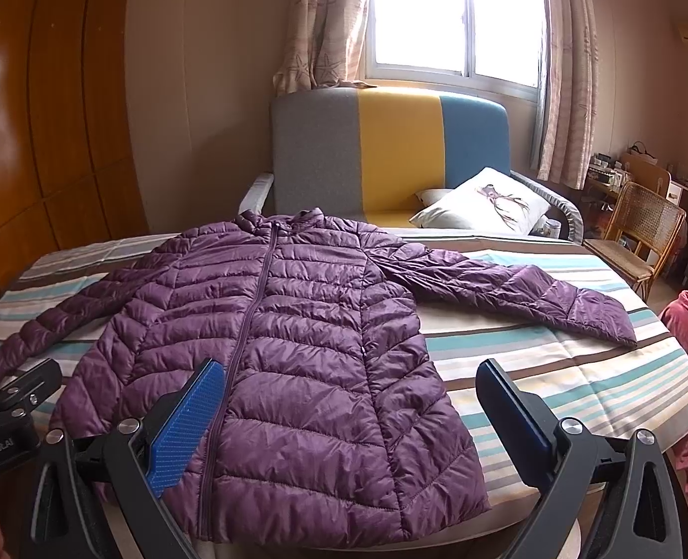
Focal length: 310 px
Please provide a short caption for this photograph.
Purple quilted jacket spread on a striped cloth
At what distance from the camera does the white pillow @ [490, 201] appear (millimetres)? Tell me briefly.
Estimated at 888 mm.
Need the camera-distance difference: point [169, 215] minus point [572, 97]. Give it in millimetres. Tell me briefly.
471 mm.
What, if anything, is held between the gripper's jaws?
Nothing; the jaws are open and empty.
Work out how far point [477, 311] is from the camera's viewpoint. Give it in millimetres. Tell me briefly.
It's 404 mm away.
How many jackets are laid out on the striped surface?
There is one jacket laid out on the striped surface.
Depth reading at point [339, 95] (millimetres)? Tell me briefly.
I'd estimate 1074 mm.
